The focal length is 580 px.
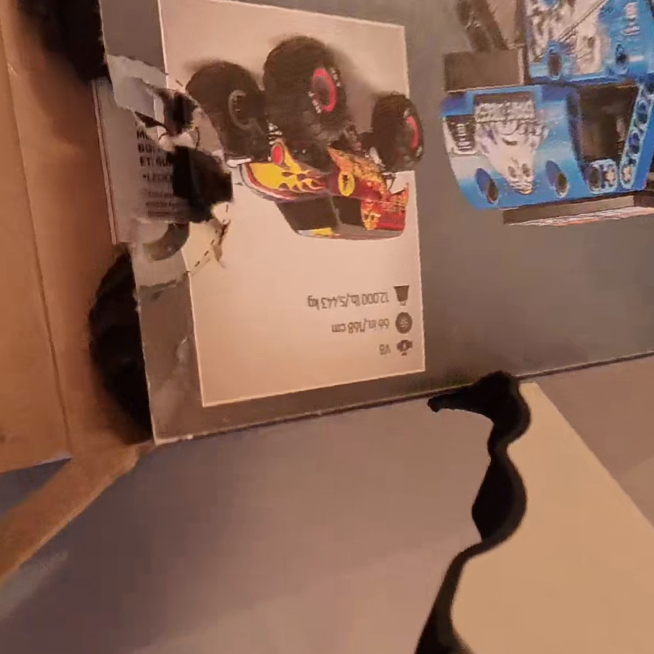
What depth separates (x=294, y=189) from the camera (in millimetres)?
117

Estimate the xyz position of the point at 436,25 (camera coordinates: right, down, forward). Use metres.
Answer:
(0.020, -0.062, 0.141)

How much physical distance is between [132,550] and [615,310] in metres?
0.168

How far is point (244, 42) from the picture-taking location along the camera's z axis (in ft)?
0.372

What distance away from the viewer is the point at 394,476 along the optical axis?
0.793 feet

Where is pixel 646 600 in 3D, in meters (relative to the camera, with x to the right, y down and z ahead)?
(0.040, 0.036, 0.079)

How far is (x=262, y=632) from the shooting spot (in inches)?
8.17

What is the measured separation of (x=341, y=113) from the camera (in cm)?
12.4

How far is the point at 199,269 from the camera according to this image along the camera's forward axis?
0.105 m

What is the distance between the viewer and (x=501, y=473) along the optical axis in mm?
102

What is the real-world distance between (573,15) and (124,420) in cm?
14.5

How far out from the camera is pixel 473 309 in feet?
0.463

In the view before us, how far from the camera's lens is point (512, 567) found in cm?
8.1

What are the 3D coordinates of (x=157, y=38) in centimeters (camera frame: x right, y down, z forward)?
(-3.0, -4.9, 10.4)
